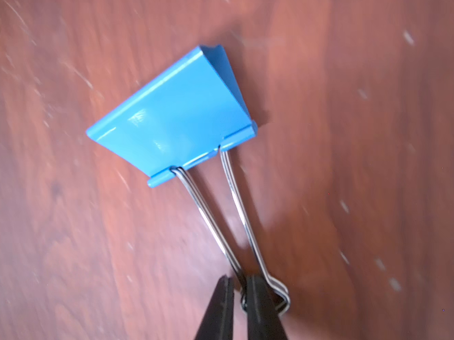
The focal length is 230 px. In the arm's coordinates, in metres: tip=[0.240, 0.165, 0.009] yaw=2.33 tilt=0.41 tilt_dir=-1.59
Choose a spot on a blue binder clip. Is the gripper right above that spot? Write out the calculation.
Blue binder clip: pixel (173, 118)
Going straight down, the gripper lands at: (244, 291)
Gap right in the image ≈ -0.022 m
Gap up in the image ≈ 0.066 m
Image right, in the arm's axes = (cos(yaw), sin(yaw)) = (cos(2.33), sin(2.33)) = (-0.688, 0.725)
Image up, in the arm's axes = (-sin(yaw), cos(yaw)) = (-0.725, -0.688)
Move = gap right × image right + gap up × image up = -0.022 × (-0.688, 0.725) + 0.066 × (-0.725, -0.688) = (-0.033, -0.061) m
Target = tip + move = (0.240, 0.165) + (-0.033, -0.061) = (0.207, 0.104) m
Length of the move = √((-0.033)² + (-0.061)²) = 0.069 m
Lined up (within 0.02 m)? 0.069 ≥ 0.02, so no
